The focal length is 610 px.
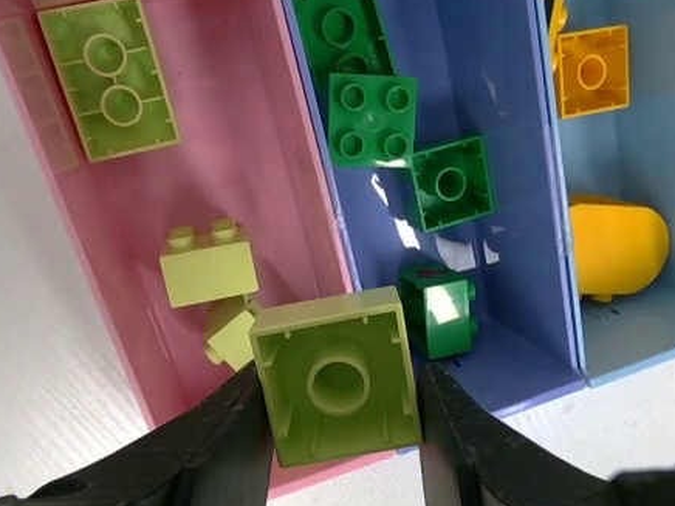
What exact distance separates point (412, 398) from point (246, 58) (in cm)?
15.8

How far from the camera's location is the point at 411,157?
0.221 m

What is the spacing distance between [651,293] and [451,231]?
0.093 m

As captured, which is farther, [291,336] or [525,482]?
[291,336]

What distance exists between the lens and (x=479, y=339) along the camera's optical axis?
0.853ft

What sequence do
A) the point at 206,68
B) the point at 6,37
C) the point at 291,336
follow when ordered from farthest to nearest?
the point at 206,68 > the point at 6,37 > the point at 291,336

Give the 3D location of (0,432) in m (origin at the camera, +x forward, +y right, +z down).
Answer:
(0.247, -0.138, 0.074)

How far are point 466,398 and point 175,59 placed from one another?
0.574ft

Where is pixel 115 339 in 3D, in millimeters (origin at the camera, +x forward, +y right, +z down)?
(179, -65, 26)

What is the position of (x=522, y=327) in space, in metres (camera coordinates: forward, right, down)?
(0.247, 0.077, 0.031)

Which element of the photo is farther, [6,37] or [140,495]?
[6,37]

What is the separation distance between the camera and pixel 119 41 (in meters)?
0.207

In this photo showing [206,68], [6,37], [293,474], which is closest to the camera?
[6,37]

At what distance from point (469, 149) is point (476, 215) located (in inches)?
1.04

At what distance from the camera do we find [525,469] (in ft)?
0.251

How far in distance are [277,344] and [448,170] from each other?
13.7cm

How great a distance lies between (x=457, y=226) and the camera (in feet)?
0.877

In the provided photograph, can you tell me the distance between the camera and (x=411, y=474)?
0.292 m

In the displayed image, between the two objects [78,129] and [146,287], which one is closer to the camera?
[78,129]

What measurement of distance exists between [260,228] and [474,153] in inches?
3.56

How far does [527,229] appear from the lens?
8.71 inches

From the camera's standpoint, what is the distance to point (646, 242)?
252 mm

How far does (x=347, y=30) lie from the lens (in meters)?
0.233
